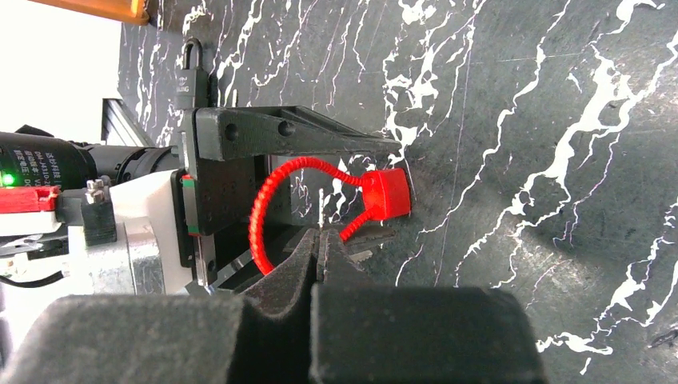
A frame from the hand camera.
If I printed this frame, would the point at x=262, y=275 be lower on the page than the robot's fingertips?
yes
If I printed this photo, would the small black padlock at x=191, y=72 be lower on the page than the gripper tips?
no
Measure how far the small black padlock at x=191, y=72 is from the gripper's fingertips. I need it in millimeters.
348 millimetres
